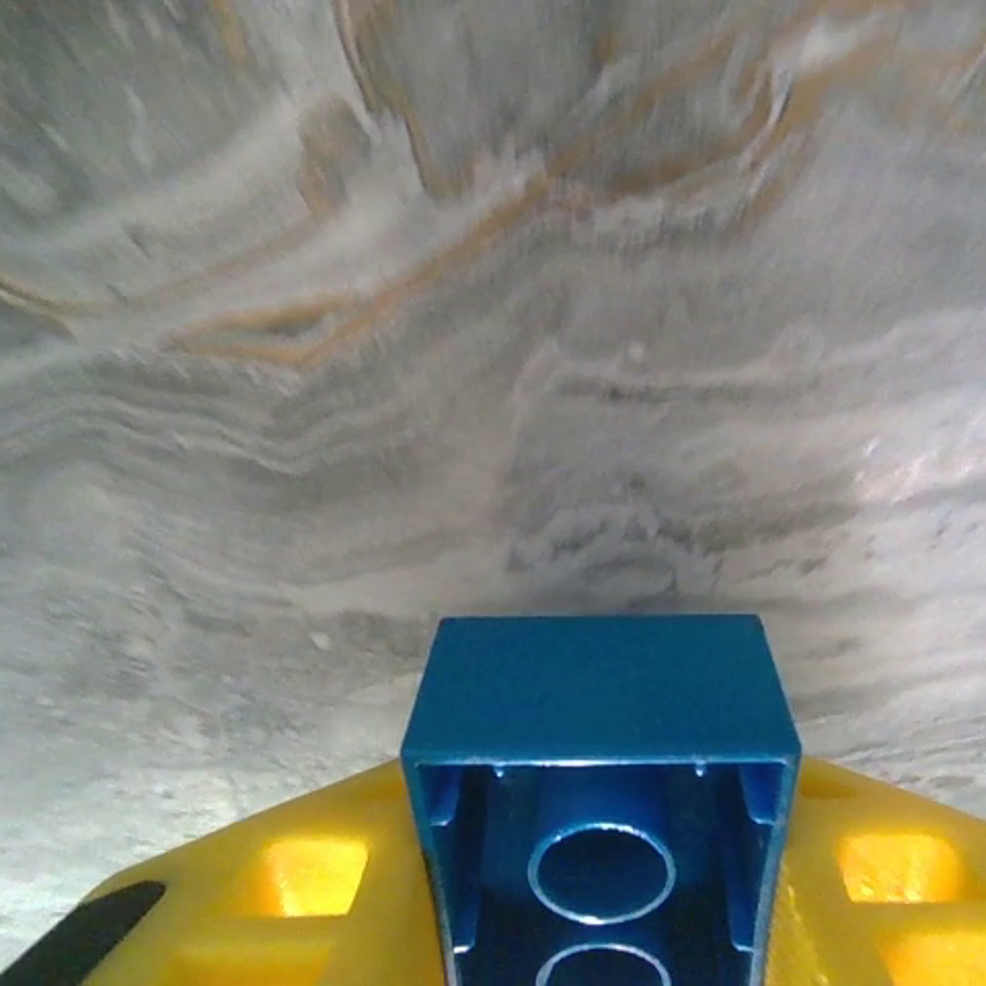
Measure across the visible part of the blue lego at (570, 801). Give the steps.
True size ≈ 3.4 cm
Opposite edges: (411, 801), (791, 801)
Apparent size = 791 - 411 = 380 px
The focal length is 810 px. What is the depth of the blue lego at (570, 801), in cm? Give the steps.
Depth = focal length * true size / apparent size = 810 * 3.4 / 380 = 7.2 cm
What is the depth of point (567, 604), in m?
0.10
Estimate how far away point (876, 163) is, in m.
0.07
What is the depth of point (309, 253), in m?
0.08
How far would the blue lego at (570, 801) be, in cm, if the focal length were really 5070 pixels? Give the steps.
Depth = focal length * true size / apparent size = 5070 * 3.4 / 380 = 45.4 cm
